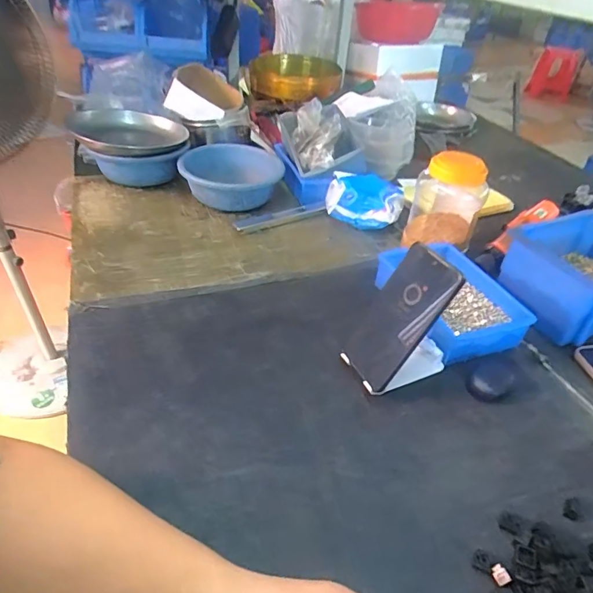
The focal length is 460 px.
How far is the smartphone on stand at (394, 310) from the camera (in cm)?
53.1
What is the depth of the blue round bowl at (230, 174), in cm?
91.4
